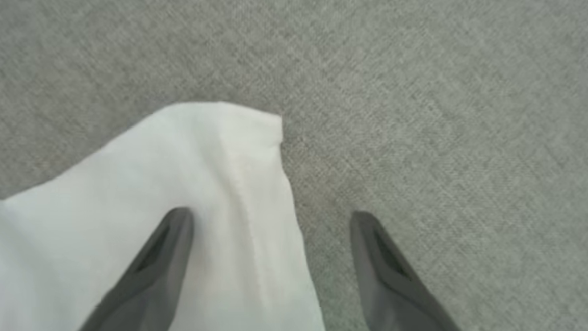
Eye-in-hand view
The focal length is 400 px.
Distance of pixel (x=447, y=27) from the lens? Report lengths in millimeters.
~136 mm

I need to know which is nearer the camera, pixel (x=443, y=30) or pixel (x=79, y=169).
pixel (x=79, y=169)

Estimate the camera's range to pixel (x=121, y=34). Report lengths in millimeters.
~115 mm

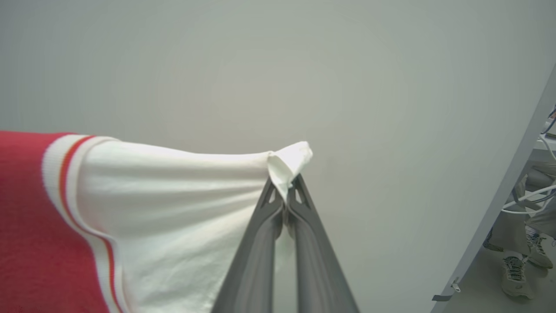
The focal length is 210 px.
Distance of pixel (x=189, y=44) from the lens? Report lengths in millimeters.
~336 mm

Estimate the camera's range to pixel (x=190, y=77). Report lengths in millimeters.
~351 mm

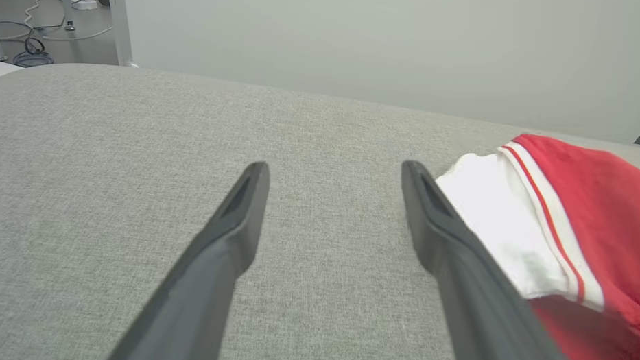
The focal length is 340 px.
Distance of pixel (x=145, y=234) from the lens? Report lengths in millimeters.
~221 mm

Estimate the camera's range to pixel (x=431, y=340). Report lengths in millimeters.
~205 mm

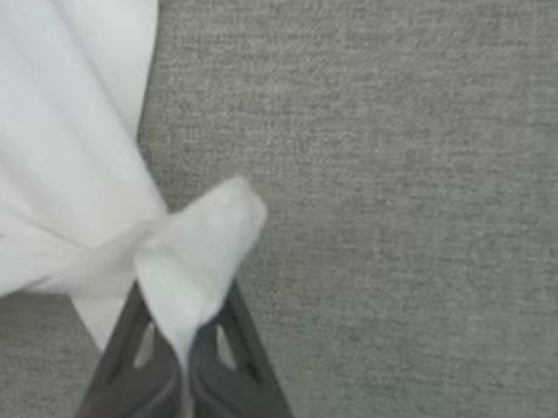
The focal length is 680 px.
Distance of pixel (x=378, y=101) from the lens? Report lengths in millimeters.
~143 mm

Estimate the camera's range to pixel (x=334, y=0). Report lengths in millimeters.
~143 mm

